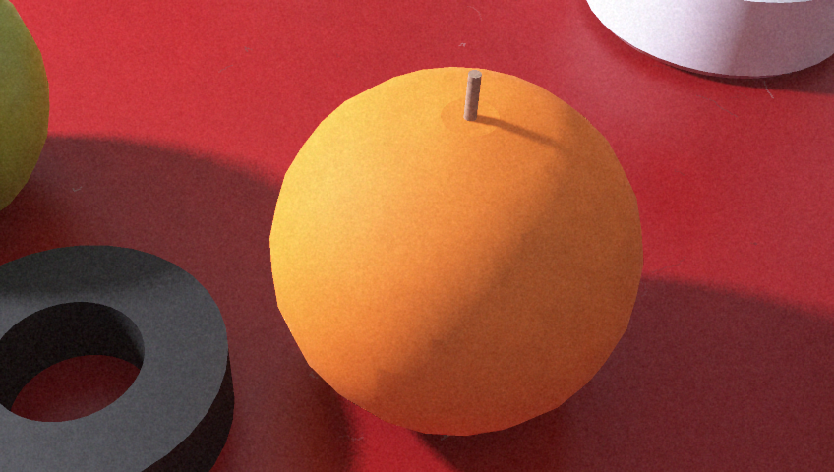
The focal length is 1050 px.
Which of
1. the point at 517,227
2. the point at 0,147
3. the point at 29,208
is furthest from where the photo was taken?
the point at 29,208

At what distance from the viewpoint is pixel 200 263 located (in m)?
0.27

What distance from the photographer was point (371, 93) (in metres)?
0.21

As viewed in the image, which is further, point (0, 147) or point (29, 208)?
point (29, 208)

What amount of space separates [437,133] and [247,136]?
121 mm

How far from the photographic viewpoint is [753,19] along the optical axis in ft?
1.04

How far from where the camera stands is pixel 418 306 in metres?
0.19

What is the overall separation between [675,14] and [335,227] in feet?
0.57

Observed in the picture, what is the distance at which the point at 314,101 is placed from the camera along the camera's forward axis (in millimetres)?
317

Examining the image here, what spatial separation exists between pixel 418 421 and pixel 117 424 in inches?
2.39

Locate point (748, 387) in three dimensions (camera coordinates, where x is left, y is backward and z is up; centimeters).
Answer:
(-7.9, -24.9, -3.6)

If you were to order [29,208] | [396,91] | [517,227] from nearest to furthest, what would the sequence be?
[517,227], [396,91], [29,208]

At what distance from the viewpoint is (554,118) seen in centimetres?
20.5

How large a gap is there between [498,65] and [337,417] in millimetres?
144

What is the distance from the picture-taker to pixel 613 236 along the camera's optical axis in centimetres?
19.9

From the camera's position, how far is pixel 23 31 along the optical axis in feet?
0.82

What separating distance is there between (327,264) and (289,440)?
56 mm

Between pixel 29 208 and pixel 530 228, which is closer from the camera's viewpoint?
pixel 530 228

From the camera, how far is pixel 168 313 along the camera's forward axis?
232mm

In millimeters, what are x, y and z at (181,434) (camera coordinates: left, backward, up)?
(47, -210, -40)

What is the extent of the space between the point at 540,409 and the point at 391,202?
0.177 feet

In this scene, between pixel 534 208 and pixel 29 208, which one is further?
pixel 29 208

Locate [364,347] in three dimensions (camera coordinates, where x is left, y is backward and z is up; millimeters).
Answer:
(10, -196, -21)
